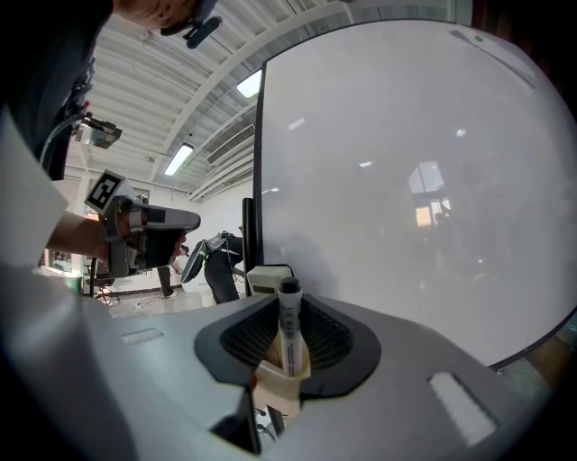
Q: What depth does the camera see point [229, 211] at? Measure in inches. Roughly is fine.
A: 125 in
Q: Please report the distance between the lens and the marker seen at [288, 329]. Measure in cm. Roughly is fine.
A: 9 cm
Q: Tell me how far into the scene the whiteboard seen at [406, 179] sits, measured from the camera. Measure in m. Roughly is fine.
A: 0.13 m
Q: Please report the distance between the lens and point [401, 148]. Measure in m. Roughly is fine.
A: 0.13 m
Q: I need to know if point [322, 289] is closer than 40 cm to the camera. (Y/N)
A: Y
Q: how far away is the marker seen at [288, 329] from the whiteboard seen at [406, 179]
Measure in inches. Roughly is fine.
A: 8 in
